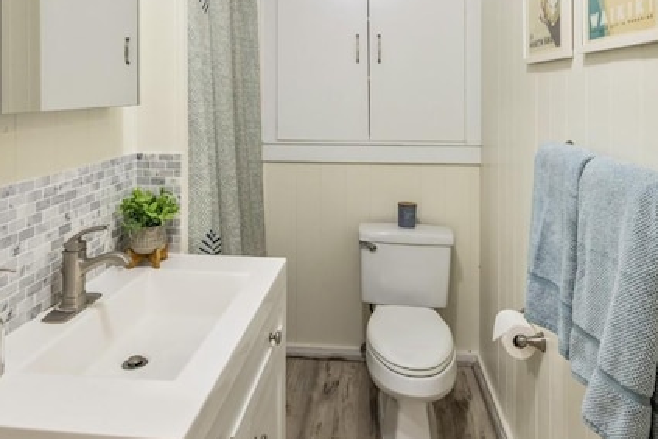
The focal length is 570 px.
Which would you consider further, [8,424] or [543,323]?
[543,323]

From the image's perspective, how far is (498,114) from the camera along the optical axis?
2.34 m

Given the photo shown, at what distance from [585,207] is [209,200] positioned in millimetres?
1261

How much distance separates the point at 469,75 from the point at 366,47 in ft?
1.70

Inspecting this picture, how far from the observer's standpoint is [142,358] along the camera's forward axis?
133cm

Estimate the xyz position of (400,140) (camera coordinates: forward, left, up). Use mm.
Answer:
(2806, -355, 393)

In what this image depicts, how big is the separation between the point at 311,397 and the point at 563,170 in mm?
1734

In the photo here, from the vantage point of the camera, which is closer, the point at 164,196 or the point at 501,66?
the point at 164,196

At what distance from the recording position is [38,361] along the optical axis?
3.65 feet

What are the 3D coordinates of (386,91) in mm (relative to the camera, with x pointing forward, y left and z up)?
(2776, -284, 637)

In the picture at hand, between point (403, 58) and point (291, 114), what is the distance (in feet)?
2.04

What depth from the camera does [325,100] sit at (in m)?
2.82

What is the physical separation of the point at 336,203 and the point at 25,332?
186cm

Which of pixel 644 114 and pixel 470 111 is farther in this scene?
pixel 470 111

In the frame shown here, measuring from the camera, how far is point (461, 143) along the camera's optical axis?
2.78m

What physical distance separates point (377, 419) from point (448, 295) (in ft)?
2.46

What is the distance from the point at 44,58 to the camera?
1.19 meters

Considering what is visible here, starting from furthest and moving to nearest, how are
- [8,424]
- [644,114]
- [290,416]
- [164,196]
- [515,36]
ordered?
1. [290,416]
2. [515,36]
3. [164,196]
4. [644,114]
5. [8,424]

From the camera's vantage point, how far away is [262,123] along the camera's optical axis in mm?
2861

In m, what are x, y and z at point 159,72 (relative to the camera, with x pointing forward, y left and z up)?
(1.70, 0.52, 0.45)

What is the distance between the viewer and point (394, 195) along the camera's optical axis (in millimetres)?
2866

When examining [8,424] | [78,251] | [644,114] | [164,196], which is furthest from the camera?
[164,196]

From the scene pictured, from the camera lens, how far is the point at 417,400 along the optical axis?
2048 mm
